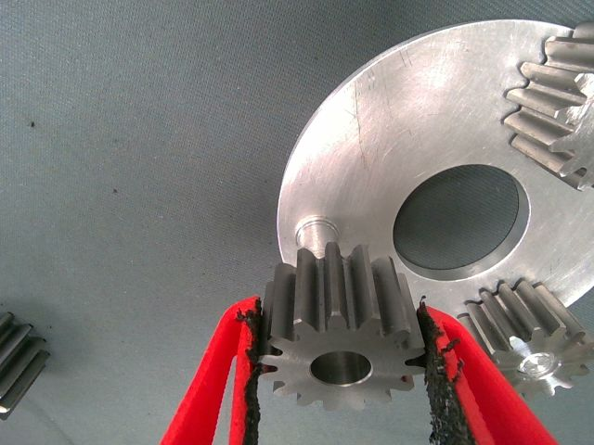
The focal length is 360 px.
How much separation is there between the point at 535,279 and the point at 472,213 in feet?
0.132

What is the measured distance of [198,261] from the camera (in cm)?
15.4

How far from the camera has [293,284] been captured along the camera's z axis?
0.091 m

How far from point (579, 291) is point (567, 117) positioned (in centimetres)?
9.6

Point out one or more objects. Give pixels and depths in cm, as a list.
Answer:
- bare pin [318,227]: 13.3 cm
- smaller gear [339,338]: 8.0 cm

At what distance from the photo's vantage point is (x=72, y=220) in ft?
0.465

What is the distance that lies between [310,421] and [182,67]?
200 mm

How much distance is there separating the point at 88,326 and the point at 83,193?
0.238 ft

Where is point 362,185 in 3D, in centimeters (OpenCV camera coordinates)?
(2.1, -1.5, 12.9)

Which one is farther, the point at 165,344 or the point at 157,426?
the point at 157,426

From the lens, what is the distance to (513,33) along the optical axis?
105 millimetres

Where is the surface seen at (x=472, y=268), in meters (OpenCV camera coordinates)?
(0.072, 0.017, 0.153)

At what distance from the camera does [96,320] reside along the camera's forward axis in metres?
0.169

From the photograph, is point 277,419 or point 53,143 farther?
point 277,419

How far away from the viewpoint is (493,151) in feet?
0.401

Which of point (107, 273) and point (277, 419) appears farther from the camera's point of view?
point (277, 419)

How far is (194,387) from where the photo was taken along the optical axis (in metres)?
0.067

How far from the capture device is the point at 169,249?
0.150 meters
